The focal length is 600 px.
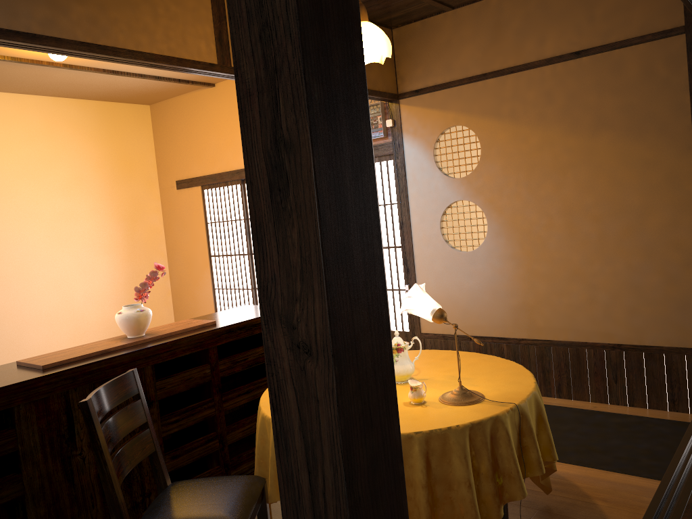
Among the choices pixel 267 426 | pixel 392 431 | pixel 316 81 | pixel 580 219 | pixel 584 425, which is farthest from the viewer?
pixel 580 219

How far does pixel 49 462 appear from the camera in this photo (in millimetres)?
2606

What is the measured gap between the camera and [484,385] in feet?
8.96

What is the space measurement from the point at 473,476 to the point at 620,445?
174cm

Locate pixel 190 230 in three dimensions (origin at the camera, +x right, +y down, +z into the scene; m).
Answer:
(-1.83, -0.13, 7.02)

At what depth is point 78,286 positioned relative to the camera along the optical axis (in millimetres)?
6461

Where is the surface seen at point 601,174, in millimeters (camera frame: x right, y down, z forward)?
(1765, -470, 4134)

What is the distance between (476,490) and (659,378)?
2357 millimetres

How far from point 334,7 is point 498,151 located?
412 cm

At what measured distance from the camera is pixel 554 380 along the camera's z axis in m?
4.48

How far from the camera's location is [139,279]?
7045 millimetres

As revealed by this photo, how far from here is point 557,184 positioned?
14.2 feet

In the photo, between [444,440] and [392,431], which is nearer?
[392,431]

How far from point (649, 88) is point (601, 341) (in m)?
1.75

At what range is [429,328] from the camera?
512 cm

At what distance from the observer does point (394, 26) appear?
500cm

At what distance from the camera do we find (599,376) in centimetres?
427

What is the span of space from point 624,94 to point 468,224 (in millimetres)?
2386

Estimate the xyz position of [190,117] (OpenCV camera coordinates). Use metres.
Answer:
(-1.77, -1.41, 6.81)

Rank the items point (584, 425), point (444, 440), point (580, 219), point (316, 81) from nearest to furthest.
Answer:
point (316, 81) → point (444, 440) → point (584, 425) → point (580, 219)

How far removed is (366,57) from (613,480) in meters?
2.52

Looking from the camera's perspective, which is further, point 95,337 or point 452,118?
point 95,337

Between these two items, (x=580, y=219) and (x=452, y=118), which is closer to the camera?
(x=580, y=219)
